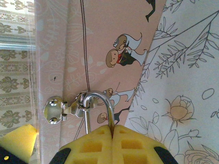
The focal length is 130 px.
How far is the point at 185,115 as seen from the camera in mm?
91

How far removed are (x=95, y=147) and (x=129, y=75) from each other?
65 millimetres

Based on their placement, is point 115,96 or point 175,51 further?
point 115,96

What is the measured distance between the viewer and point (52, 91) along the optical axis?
3.38 inches

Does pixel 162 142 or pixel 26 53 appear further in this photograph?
pixel 26 53

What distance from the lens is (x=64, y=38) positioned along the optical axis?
7.4 centimetres

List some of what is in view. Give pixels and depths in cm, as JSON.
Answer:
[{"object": "padlock", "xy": [97, 93], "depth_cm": 9.1}, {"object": "hasp", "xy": [56, 110], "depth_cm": 9.1}]

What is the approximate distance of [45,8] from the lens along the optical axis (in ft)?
0.206

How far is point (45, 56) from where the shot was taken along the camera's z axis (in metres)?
0.073

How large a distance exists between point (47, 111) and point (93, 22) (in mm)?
63

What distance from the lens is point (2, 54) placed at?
22.26 inches

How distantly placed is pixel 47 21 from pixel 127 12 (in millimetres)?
48

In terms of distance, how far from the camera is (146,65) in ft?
0.387

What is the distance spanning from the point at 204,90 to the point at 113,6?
0.246 ft

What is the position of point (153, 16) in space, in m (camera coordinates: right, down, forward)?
(0.032, -0.048, 0.098)

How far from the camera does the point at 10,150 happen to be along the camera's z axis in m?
0.115

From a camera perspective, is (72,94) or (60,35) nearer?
(60,35)

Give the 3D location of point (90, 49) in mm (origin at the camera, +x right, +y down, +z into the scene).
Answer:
(-13, -20, 85)
